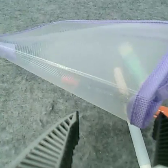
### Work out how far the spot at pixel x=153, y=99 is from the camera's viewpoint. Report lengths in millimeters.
The spot at pixel x=153, y=99 sits about 127 millimeters away.

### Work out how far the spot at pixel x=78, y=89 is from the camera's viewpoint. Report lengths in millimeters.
The spot at pixel x=78, y=89 sits about 163 millimeters away.

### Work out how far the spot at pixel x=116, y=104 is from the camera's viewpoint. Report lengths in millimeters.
The spot at pixel x=116, y=104 sits about 141 millimeters away.

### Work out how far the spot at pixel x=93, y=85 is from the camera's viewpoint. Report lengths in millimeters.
The spot at pixel x=93, y=85 sits about 149 millimeters away.

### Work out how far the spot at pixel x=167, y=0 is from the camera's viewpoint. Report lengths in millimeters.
The spot at pixel x=167, y=0 sits about 371 millimeters away.

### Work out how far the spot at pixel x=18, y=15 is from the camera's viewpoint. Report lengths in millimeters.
The spot at pixel x=18, y=15 sits about 325 millimeters away.

